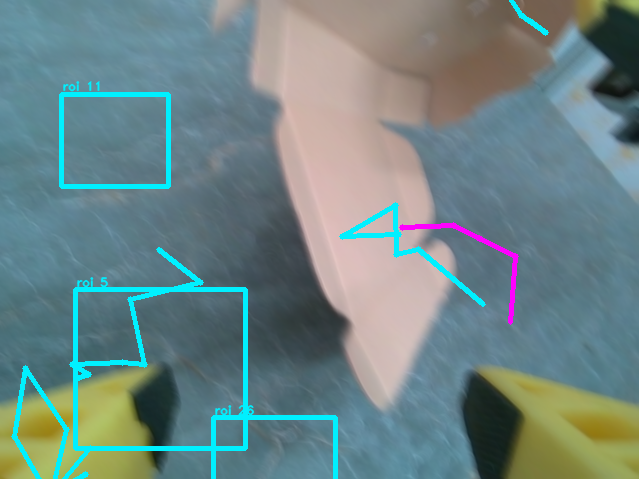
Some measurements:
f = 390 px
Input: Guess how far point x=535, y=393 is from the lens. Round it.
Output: 3 inches
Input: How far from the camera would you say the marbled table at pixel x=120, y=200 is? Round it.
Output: 9 inches
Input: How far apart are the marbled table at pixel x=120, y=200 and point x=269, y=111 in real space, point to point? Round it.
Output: 6 inches
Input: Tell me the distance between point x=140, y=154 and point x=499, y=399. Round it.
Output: 10 inches
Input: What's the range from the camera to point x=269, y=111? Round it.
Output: 13 inches
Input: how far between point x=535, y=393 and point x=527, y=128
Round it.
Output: 24 inches
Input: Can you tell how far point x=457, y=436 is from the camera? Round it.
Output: 9 inches
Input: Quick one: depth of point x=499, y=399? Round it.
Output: 3 inches
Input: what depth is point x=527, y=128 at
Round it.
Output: 23 inches
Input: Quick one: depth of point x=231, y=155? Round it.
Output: 11 inches
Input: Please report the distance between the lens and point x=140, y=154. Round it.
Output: 10 inches
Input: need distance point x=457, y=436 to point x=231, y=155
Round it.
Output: 9 inches
